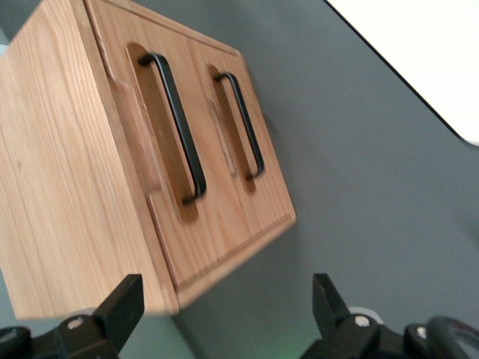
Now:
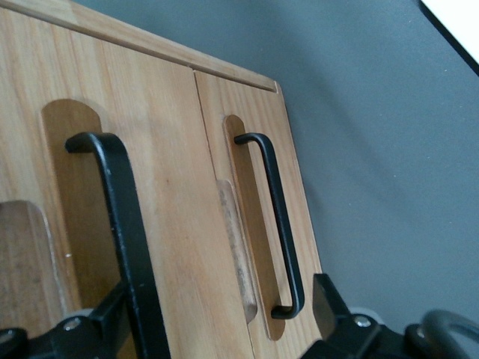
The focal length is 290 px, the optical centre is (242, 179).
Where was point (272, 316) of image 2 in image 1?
[247, 180]
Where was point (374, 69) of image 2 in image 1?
[300, 36]
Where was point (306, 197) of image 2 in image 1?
[268, 130]
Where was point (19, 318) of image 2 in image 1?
[130, 127]
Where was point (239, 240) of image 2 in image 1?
[222, 134]
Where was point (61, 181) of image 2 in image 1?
[137, 76]
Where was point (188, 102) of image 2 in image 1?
[186, 54]
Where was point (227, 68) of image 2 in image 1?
[205, 38]
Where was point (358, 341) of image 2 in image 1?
on the gripper
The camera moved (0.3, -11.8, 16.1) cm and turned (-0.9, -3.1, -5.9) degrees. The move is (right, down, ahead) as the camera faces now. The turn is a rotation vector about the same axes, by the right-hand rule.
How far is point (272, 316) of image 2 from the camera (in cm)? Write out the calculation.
Match in image 1: (247, 180)
Lens distortion: small
Without the rotation = (247, 180) rotated by (0.9, 3.1, 5.9) degrees = (263, 177)
Shift in y = 177 − 316 = -139 px
Pixels from centre = 177 − 179 = -2 px
Depth = (focal length × move down − pixels from centre × move ahead) ÷ shift = (290 × (-11.8) − (-2) × 16.1) ÷ (-139) = (-3422 − (-32.2)) ÷ (-139) = -3389.8 ÷ (-139) = 24.4 cm
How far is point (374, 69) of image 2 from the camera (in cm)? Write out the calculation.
Match in image 1: (300, 36)
Lens distortion: small
Without the rotation = (300, 36) rotated by (0.9, 3.1, 5.9) degrees = (332, 36)
Shift in x = 332 − 374 = -42 px
Pixels from centre = 332 − 242 = 90 px
Depth = (focal length × move right − pixels from centre × move ahead) ÷ shift = (290 × 0.3 − 90 × 16.1) ÷ (-42) = (87 − 1449) ÷ (-42) = -1362 ÷ (-42) = 32.4 cm
